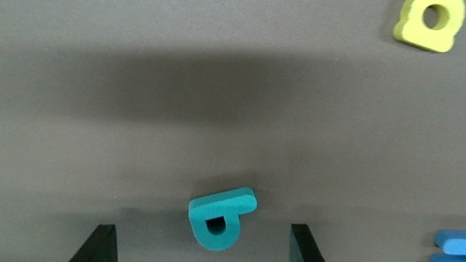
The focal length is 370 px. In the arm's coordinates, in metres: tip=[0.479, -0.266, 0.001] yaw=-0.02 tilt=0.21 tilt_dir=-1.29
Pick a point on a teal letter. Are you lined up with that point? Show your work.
Teal letter: pixel (222, 219)
Where the gripper would land: (203, 237)
Offset right in the image ≈ 0.009 m
Offset up in the image ≈ 0.004 m
Image right, in the arm's axes = (cos(yaw), sin(yaw)) = (cos(-0.02), sin(-0.02)) = (1.000, -0.020)
Image up, in the arm's axes = (-sin(yaw), cos(yaw)) = (0.020, 1.000)
Move = offset right · image right + offset up · image up = 0.009 · (1.000, -0.020) + 0.004 · (0.020, 1.000) = (0.009, 0.004) m
Goal = tip + move = (0.479, -0.266) + (0.009, 0.004) = (0.488, -0.262) m
Distance to move = √(0.009² + 0.004²) = 0.010 m
Lined up (within 0.02 m)? 0.010 < 0.02, so yes
